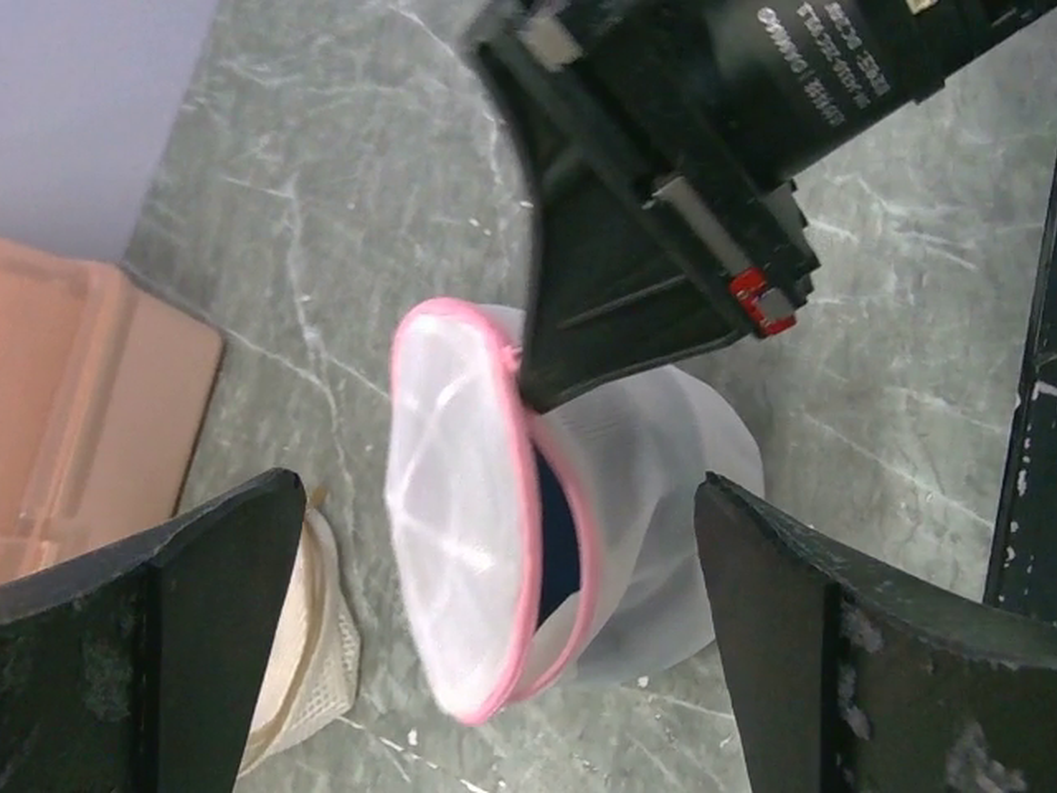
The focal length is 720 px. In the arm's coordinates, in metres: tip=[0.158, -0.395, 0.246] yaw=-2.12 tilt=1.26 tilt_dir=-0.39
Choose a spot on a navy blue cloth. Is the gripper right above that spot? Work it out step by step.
Navy blue cloth: pixel (559, 524)
Where the gripper would land: (676, 557)
Offset right in the picture ≈ -0.026 m
Offset up in the picture ≈ 0.006 m
Picture right, in the arm's axes = (cos(yaw), sin(yaw)) = (cos(-2.12), sin(-2.12)) = (-0.522, -0.853)
Picture up, in the arm's axes = (-sin(yaw), cos(yaw)) = (0.853, -0.522)
Move = offset right × picture right + offset up × picture up = -0.026 × (-0.522, -0.853) + 0.006 × (0.853, -0.522) = (0.019, 0.019) m
New position = tip + move = (0.158, -0.395) + (0.019, 0.019) = (0.177, -0.376) m
Length of the move = √(0.019² + 0.019²) = 0.027 m
Lined up (within 0.02 m)? 0.027 ≥ 0.02, so no
